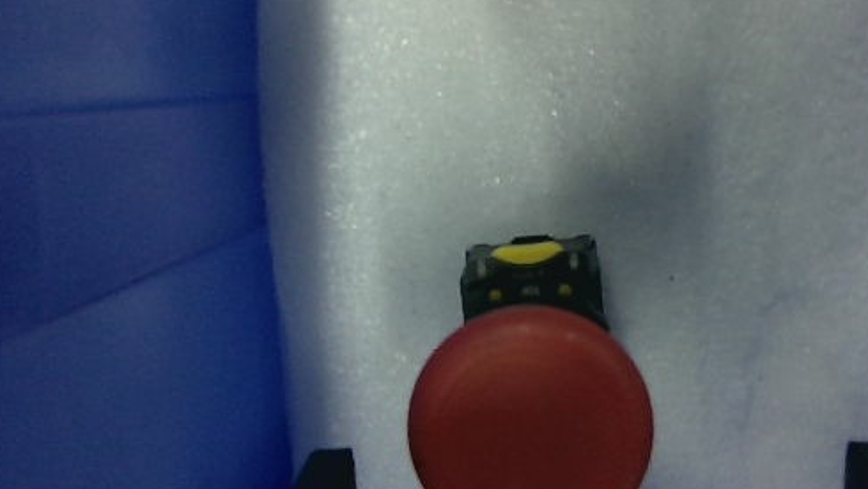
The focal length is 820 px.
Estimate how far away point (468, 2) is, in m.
0.20
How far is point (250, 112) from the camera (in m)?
0.20
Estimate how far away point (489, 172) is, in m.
0.20
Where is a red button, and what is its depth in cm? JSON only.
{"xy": [532, 410], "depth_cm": 12.5}
